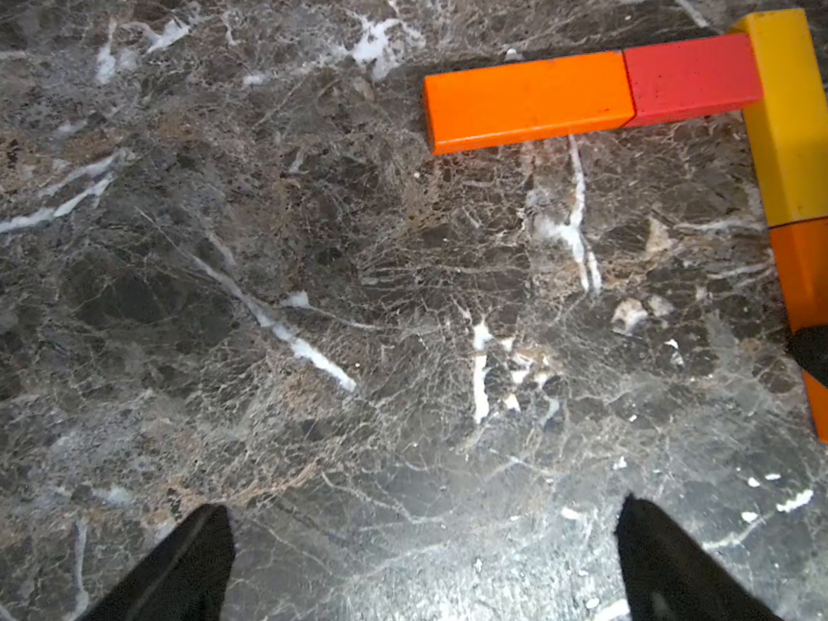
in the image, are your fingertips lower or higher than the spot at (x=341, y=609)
In the image, the fingertips appear higher than the spot at (x=341, y=609).

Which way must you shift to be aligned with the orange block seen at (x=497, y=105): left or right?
Right, I think.

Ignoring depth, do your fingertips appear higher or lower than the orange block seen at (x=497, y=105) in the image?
In the image, the fingertips appear lower than the orange block seen at (x=497, y=105).

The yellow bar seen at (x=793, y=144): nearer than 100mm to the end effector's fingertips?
no

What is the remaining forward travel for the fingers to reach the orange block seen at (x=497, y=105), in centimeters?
Looks like 14.4cm.

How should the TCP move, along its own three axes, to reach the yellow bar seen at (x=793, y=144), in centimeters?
It's 16.6cm right, 3.4cm up and 14.5cm forward.

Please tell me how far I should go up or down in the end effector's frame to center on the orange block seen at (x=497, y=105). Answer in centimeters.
It's 5.0cm up in the gripper's frame.

